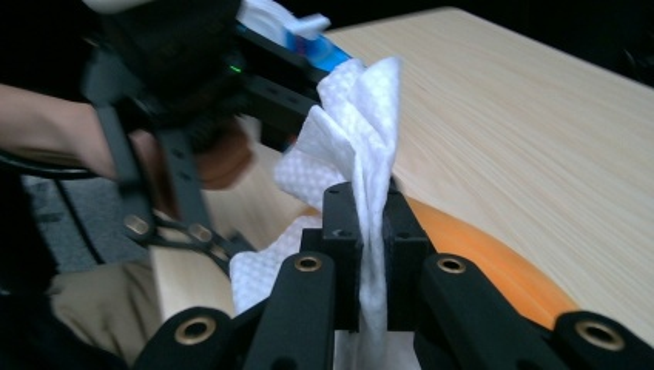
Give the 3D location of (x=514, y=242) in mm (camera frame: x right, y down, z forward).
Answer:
(147, 45, 262)

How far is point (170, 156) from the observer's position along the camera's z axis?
136mm

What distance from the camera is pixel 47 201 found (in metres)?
1.19

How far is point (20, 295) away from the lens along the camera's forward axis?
0.32m

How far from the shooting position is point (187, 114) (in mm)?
145

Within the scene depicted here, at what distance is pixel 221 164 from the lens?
200 mm

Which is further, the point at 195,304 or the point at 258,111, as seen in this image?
the point at 195,304

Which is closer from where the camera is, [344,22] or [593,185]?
[593,185]

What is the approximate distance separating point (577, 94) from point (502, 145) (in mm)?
166

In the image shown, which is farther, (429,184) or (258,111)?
(429,184)

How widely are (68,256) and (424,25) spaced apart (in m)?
1.17

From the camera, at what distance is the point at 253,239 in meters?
0.27

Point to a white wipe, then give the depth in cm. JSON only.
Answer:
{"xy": [350, 147], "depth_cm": 9.9}

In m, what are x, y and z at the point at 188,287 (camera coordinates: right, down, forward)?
(-0.098, 0.073, 0.238)

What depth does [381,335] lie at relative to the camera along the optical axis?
75mm

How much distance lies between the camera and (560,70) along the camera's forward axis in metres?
0.46

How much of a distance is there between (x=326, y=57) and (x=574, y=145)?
271 millimetres

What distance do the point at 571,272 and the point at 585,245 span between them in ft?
0.10
